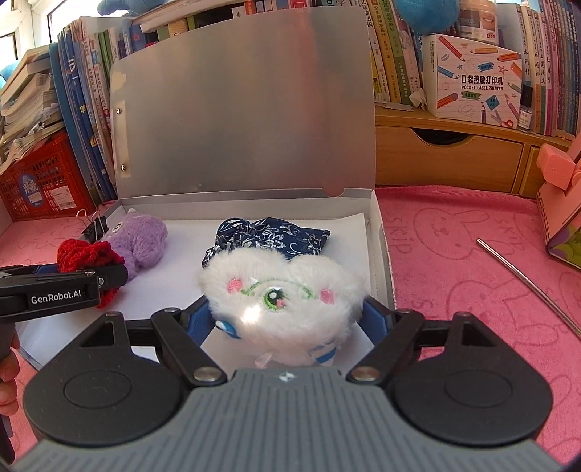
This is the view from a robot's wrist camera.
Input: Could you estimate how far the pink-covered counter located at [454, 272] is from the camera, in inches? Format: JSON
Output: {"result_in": 7.5}
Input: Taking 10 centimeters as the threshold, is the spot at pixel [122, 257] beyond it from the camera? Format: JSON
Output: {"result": true}
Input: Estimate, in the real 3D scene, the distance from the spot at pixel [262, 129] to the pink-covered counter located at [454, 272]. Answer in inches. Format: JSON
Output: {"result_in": 8.6}
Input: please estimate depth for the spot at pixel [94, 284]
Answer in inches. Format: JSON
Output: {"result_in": 5.5}
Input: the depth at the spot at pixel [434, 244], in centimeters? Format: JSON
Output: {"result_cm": 21.9}
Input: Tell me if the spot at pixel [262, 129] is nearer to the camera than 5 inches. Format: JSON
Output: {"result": false}
